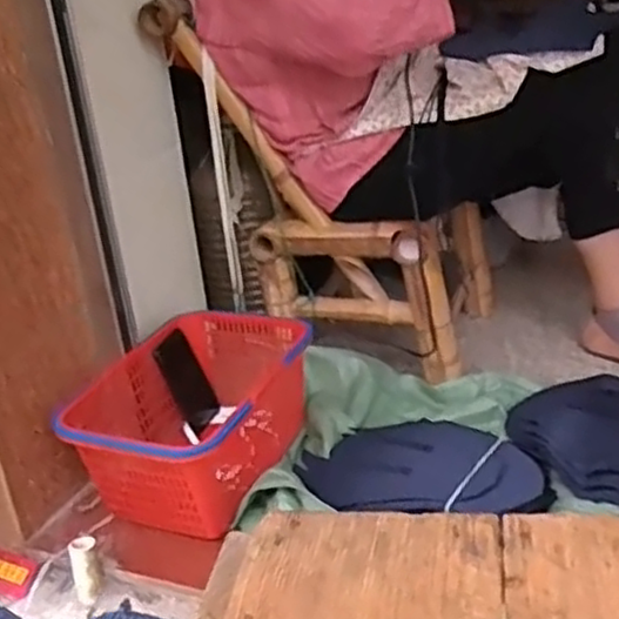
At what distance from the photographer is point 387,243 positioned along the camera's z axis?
47.90 inches

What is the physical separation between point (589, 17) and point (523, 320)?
22.90 inches

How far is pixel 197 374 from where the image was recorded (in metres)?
1.317

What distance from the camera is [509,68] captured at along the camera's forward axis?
114.2cm

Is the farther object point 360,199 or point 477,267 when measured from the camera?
point 477,267

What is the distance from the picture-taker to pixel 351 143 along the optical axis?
1168 mm

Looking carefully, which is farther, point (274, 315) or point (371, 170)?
point (274, 315)

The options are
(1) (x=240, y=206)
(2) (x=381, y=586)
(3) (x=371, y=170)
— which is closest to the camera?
(2) (x=381, y=586)

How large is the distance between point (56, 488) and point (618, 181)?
908mm

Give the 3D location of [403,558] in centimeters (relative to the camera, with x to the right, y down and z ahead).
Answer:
(5.2, 13.8, 45.2)

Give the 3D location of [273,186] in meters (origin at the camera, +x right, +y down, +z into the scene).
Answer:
(-0.057, -0.194, 1.305)

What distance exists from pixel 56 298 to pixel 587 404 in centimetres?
72.7

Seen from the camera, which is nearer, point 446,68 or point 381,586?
point 381,586

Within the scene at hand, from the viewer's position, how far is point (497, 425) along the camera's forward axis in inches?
47.16

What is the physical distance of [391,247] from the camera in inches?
47.89

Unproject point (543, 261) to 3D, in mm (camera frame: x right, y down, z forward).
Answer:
(552, -113, 1943)

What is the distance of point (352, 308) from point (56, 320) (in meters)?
0.448

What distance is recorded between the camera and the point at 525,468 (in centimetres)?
100.2

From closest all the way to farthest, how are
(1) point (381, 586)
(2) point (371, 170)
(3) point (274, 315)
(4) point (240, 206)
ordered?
1. (1) point (381, 586)
2. (2) point (371, 170)
3. (3) point (274, 315)
4. (4) point (240, 206)

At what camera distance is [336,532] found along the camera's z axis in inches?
18.58

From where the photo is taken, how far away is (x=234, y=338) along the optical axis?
1304 mm

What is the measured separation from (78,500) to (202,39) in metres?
0.676

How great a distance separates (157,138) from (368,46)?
409 millimetres
